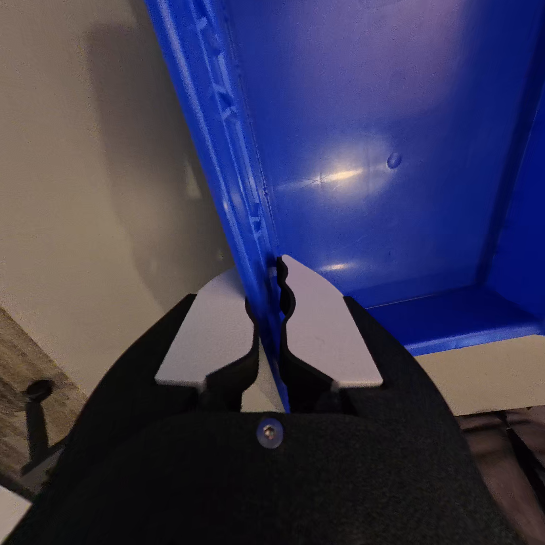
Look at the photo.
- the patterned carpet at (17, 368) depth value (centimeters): 126.2
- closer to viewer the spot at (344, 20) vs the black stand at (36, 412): spot at (344, 20)
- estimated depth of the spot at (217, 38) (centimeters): 9.7
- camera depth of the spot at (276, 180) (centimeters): 16.4
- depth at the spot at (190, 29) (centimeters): 6.8
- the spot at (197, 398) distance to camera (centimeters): 6.1
